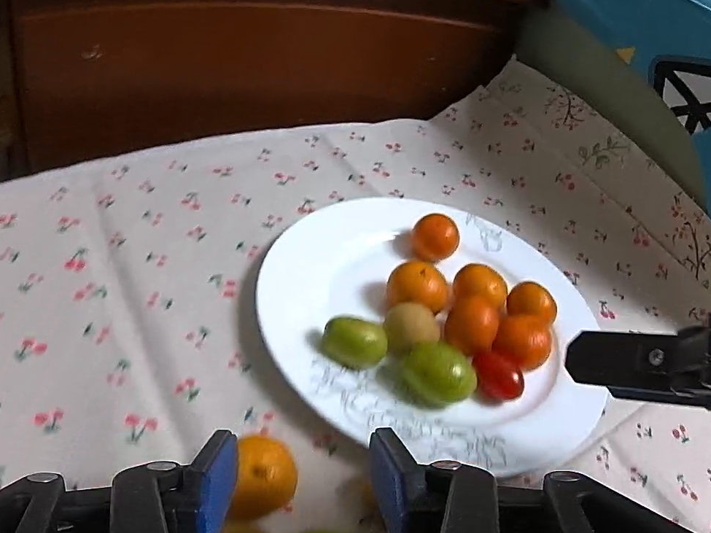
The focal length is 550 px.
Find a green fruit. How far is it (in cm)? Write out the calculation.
Pixel: (355, 342)
Edges: (323, 335), (386, 351)
Span in the image = √((386 − 323)² + (351 − 335)²) = 65 px
Actual span ≈ 3.2 cm
Depth = focal length × actual span / span in the image = 550 × 3.2 / 65 = 27.1 cm
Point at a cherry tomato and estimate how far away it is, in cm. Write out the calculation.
Pixel: (501, 378)
Edges: (492, 351), (507, 400)
Span in the image = √((507 − 492)² + (400 − 351)²) = 51 px
Actual span ≈ 2.6 cm
Depth = focal length × actual span / span in the image = 550 × 2.6 / 51 = 28.0 cm
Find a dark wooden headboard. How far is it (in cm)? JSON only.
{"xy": [152, 36], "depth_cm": 36.3}
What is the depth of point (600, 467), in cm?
24.4
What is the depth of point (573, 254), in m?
0.38
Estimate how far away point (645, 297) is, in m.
0.35
